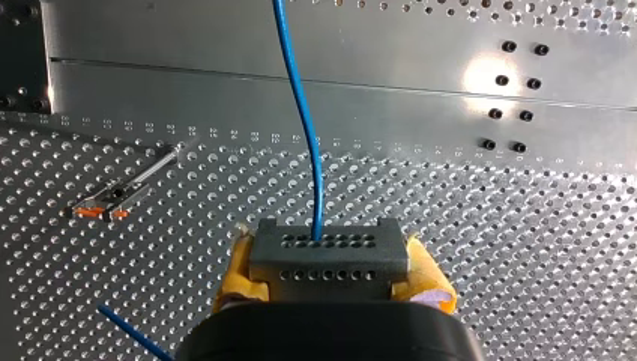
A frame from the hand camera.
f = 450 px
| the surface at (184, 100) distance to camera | 16.8 inches |
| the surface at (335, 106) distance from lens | 16.9 inches |
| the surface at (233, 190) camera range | 17.9 inches |
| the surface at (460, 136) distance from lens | 17.3 inches |
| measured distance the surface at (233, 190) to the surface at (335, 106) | 5.2 inches |
